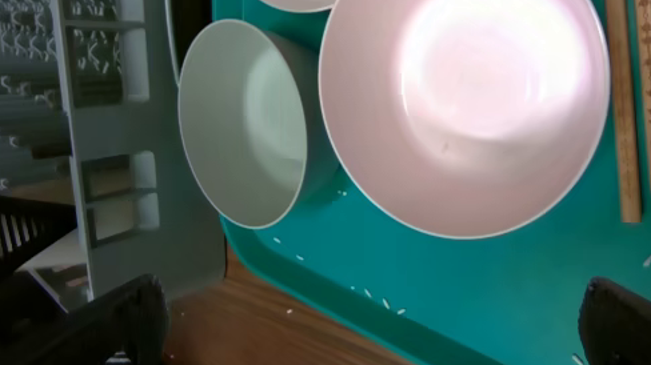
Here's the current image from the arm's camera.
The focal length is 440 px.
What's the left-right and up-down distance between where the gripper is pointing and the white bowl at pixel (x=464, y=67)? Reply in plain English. Correction is 0.043 meters right and 0.018 meters up.
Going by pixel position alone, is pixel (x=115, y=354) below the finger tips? Yes.
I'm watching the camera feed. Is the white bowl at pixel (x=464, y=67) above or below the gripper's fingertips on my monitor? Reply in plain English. The white bowl at pixel (x=464, y=67) appears above the gripper's fingertips in the photo.
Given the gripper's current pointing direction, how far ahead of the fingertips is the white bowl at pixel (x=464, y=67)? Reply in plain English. 0.129 meters.
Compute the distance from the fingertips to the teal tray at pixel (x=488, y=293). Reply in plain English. 0.146 meters.
